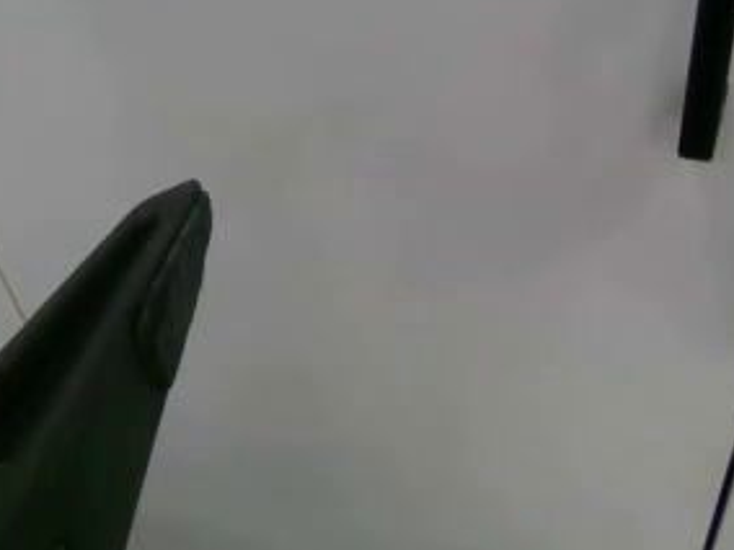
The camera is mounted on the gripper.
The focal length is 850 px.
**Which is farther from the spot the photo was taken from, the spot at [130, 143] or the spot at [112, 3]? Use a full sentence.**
When the spot at [130, 143] and the spot at [112, 3] are compared by camera distance, the farther is the spot at [130, 143].

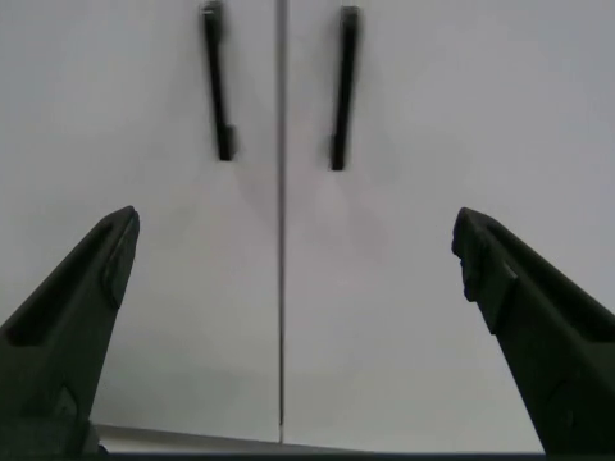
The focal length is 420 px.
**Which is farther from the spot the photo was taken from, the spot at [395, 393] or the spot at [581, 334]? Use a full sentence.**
When the spot at [395, 393] and the spot at [581, 334] are compared by camera distance, the farther is the spot at [395, 393].

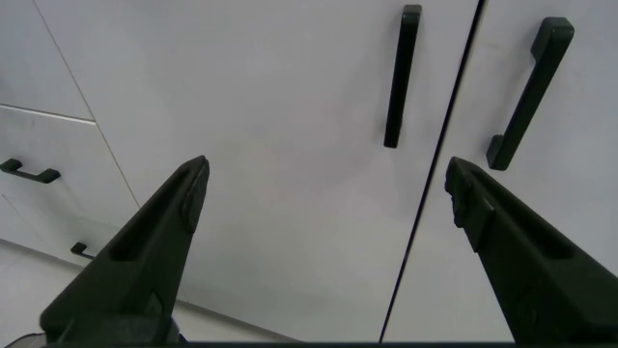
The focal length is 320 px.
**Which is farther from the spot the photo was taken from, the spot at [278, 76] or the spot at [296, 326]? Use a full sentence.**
When the spot at [278, 76] and the spot at [296, 326] are compared by camera distance, the farther is the spot at [296, 326].

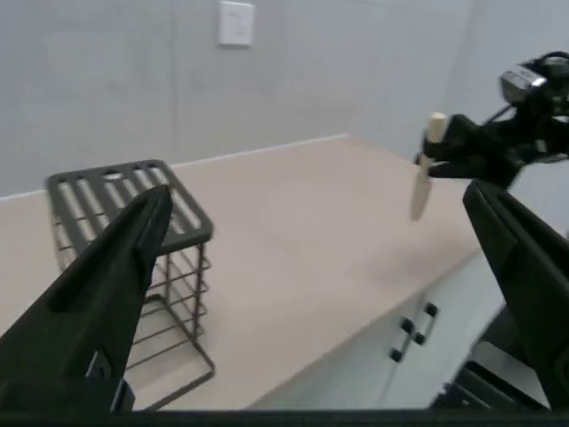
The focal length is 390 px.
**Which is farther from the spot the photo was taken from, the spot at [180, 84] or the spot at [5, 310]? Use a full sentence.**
When the spot at [180, 84] and the spot at [5, 310] are compared by camera distance, the farther is the spot at [180, 84].

